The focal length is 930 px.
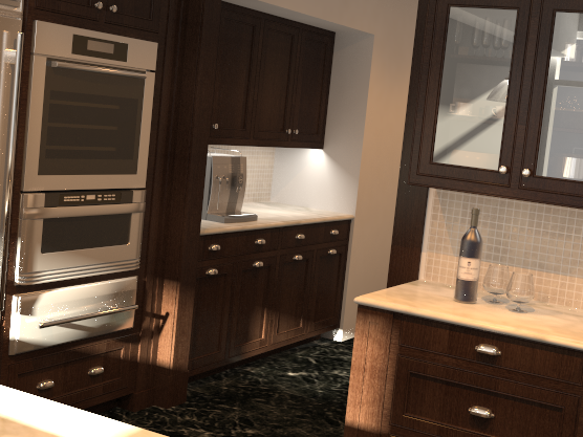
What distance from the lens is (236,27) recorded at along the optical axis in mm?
5494

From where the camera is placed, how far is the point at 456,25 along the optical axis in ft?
11.9

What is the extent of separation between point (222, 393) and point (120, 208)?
134 centimetres

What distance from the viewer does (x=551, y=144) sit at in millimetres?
3457

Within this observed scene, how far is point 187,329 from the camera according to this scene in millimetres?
4894

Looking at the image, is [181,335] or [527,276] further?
[181,335]

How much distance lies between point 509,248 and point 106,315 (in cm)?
191

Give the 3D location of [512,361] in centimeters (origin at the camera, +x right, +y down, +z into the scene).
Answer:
(79, 51, 326)

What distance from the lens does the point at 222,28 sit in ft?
17.6

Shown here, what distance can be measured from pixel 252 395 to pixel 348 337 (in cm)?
162

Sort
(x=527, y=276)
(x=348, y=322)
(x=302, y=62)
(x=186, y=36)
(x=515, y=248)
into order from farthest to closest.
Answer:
(x=348, y=322) > (x=302, y=62) > (x=186, y=36) > (x=515, y=248) > (x=527, y=276)

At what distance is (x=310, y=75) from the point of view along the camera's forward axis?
6.30 meters

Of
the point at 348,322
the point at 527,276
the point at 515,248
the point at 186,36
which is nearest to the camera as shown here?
the point at 527,276

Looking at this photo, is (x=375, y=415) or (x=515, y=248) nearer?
(x=375, y=415)

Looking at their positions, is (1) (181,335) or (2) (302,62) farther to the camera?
(2) (302,62)

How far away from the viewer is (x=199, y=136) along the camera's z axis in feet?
15.6

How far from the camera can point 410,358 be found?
347cm

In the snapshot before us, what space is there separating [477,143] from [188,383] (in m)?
2.48

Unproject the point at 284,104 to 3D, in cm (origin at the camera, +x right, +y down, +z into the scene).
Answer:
(-4, -75, 607)

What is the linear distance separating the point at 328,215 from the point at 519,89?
114 inches

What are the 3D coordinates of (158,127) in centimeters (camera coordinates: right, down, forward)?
(-65, -45, 461)

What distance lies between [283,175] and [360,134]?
69 centimetres

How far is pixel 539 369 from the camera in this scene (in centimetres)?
321
